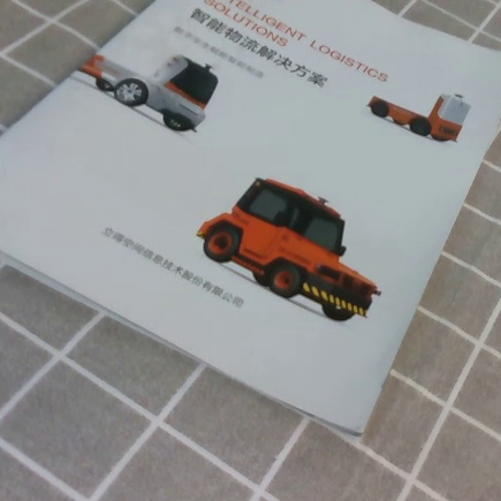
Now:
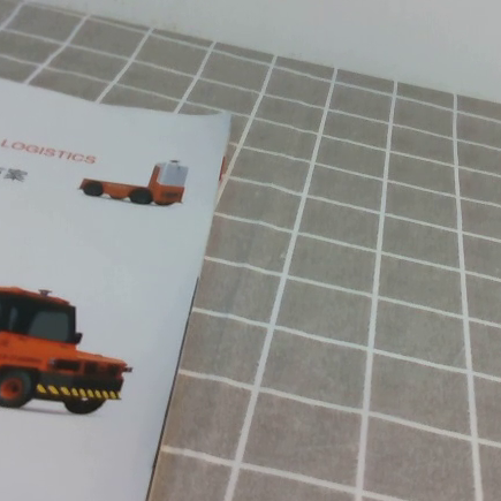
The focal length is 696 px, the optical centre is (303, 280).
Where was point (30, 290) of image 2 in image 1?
[311, 196]
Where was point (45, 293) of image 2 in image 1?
[323, 201]
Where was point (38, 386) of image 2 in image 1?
[304, 284]
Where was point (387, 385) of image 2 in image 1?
out of view
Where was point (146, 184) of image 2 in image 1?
[427, 115]
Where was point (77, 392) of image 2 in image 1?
[334, 299]
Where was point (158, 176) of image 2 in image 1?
[440, 108]
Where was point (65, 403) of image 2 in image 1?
[322, 306]
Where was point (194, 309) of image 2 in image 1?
[442, 252]
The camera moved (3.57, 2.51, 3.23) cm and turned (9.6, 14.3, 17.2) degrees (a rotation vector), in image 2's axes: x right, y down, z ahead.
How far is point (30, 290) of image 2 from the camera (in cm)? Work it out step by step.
Same point in image 1: (311, 196)
Lens distortion: small
With the camera's turn undone = (311, 196) rotated by (-9.6, -14.3, -17.2) degrees = (128, 339)
Parallax in x = 128 - 30 = 98 px
Pixels from centre = 128 - 303 = -175 px
Depth = (focal length · move right - pixels from centre · move ahead) / parallax = (696 · 3.57 - (-175) · 3.23) / 98 = (2484.72 - (-565.25)) / 98 = 3049.97 / 98 = 31.1 cm
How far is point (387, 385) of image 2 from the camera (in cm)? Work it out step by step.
Same point in image 1: out of view, so can't triangulate
Depth by eye ≈ 32.4 cm
